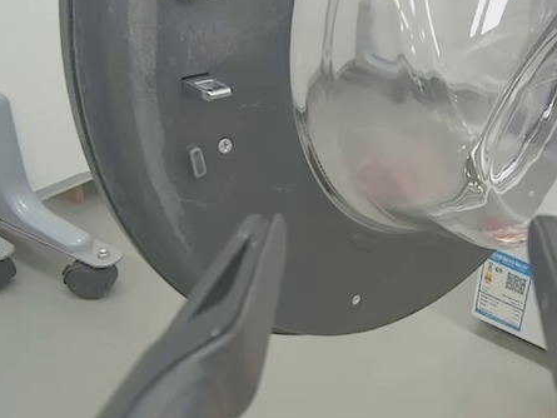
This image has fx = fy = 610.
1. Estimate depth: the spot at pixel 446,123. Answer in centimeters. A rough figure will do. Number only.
29
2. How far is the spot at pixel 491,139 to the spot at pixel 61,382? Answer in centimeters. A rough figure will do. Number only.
60
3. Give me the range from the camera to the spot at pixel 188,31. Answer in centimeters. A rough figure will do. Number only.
26
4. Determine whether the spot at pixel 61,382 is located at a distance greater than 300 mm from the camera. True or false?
True
